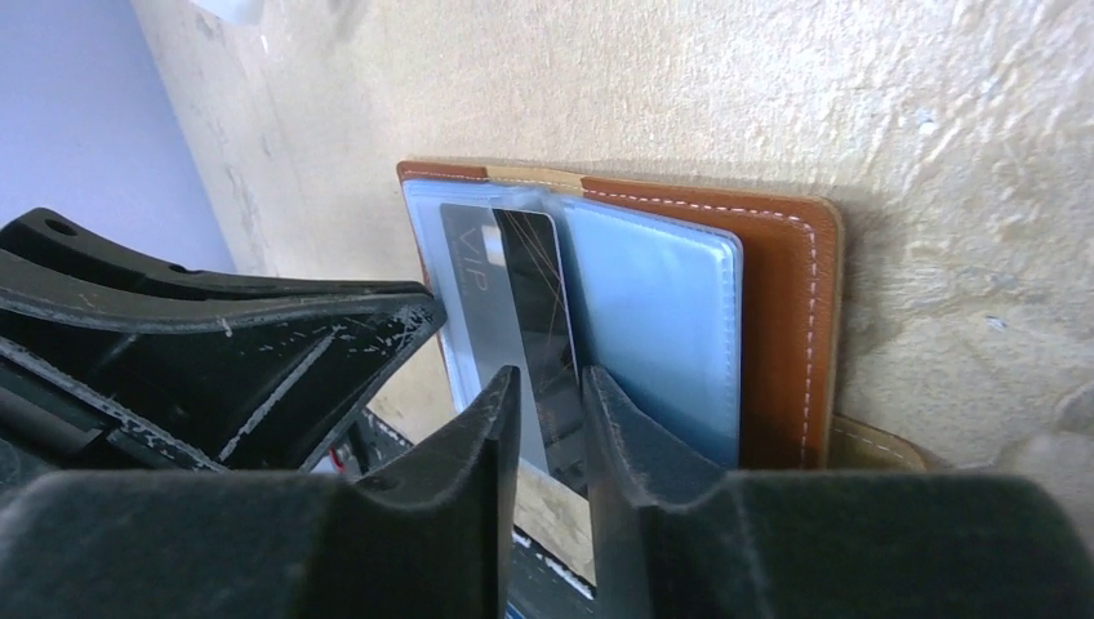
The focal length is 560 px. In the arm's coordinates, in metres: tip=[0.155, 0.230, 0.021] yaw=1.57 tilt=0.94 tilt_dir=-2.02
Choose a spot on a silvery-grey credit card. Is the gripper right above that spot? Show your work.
Silvery-grey credit card: at (503, 241)
Spot straight below the gripper: (557, 372)
Offset right in the picture ≈ -0.019 m
Offset up in the picture ≈ 0.032 m
Picture right, in the arm's axes = (cos(yaw), sin(yaw)) = (cos(1.57), sin(1.57)) = (0.001, 1.000)
Picture up, in the arm's axes = (-sin(yaw), cos(yaw)) = (-1.000, 0.001)
Move = offset right × picture right + offset up × picture up = -0.019 × (0.001, 1.000) + 0.032 × (-1.000, 0.001) = (-0.032, -0.019) m
Goal = tip + move = (0.155, 0.230) + (-0.032, -0.019) = (0.123, 0.211) m
Distance to move = √((-0.032)² + (-0.019)²) = 0.037 m
Lined up (within 0.02 m)? 0.037 ≥ 0.02, so no
